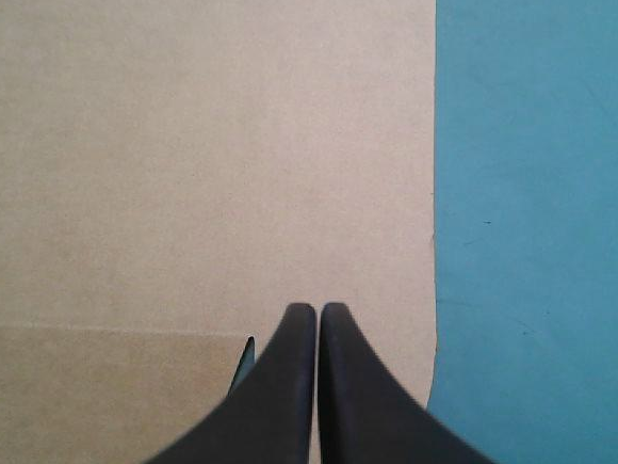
Prompt: Taking depth into account, what's the distance between the surface at [2, 451] and the surface at [250, 216]?
Response: 0.177 metres.

Prompt: Depth to the surface at [434, 444], please.
Response: 0.070 metres.

Prompt: What's the camera's distance to the surface at [337, 93]?
Response: 0.322 metres.

Prompt: depth of the surface at [390, 136]
Response: 0.318 metres.

